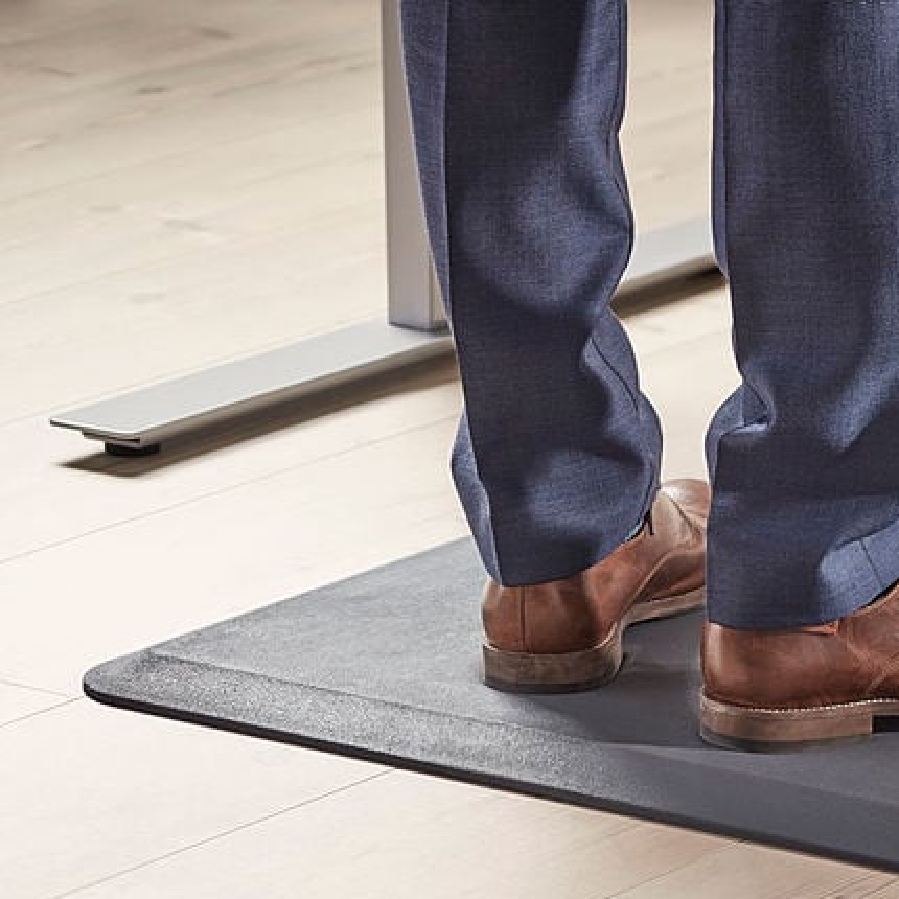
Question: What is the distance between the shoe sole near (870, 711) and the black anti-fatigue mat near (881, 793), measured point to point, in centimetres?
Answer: 9 centimetres

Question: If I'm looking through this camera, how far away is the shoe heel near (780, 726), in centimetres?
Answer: 297 centimetres

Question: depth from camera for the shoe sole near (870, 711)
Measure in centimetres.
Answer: 298 centimetres

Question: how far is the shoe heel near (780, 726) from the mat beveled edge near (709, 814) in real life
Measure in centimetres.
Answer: 10 centimetres

